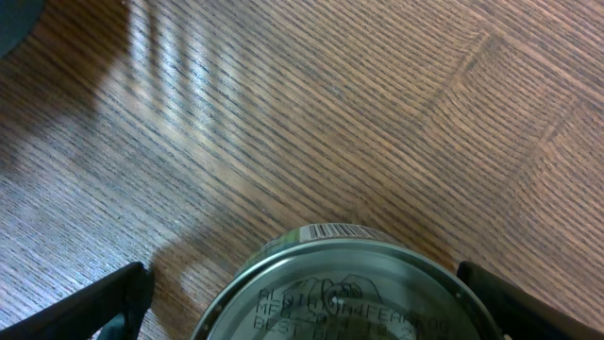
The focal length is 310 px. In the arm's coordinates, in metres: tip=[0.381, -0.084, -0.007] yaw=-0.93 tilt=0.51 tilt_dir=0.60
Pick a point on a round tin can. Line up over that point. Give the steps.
Round tin can: pixel (330, 284)
Going straight down, the gripper lands at: (299, 278)
Offset right in the picture ≈ 0.007 m
Offset up in the picture ≈ 0.006 m
Picture right, in the arm's axes = (cos(yaw), sin(yaw)) = (cos(-0.93), sin(-0.93)) = (0.598, -0.802)
Picture up, in the arm's axes = (-sin(yaw), cos(yaw)) = (0.802, 0.598)
Move = offset right × picture right + offset up × picture up = 0.007 × (0.598, -0.802) + 0.006 × (0.802, 0.598) = (0.009, -0.002) m
Goal = tip + move = (0.381, -0.084) + (0.009, -0.002) = (0.390, -0.086) m
Distance to move = √(0.009² + (-0.002)²) = 0.009 m
Lined up already (within 0.02 m)? 0.009 < 0.02, so yes
